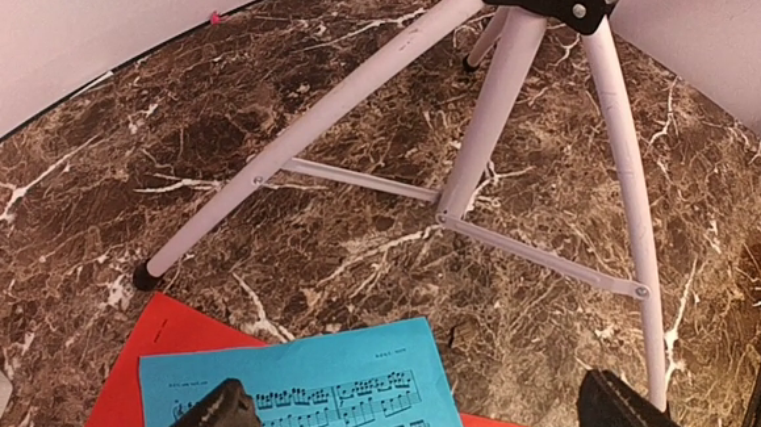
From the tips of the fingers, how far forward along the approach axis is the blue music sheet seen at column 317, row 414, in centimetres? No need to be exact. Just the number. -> 11
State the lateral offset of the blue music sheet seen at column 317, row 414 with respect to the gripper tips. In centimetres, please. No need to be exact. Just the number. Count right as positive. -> -6
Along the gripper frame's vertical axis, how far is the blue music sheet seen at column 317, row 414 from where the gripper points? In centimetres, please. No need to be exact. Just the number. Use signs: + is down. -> 16
